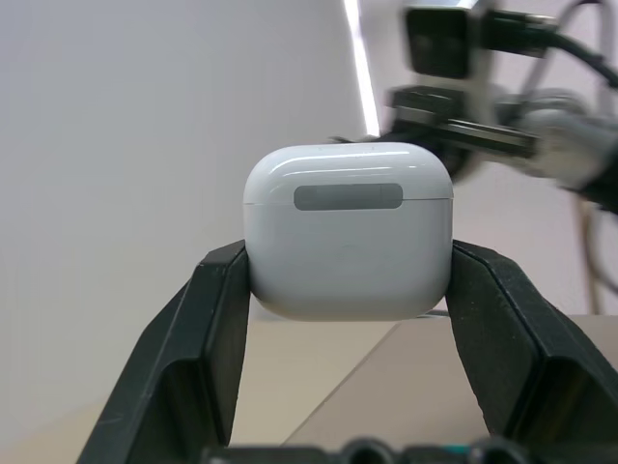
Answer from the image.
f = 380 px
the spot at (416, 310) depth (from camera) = 4 inches
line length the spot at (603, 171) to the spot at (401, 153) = 9 inches
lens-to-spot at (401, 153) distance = 3 inches
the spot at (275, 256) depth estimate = 4 inches
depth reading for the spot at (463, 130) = 8 inches
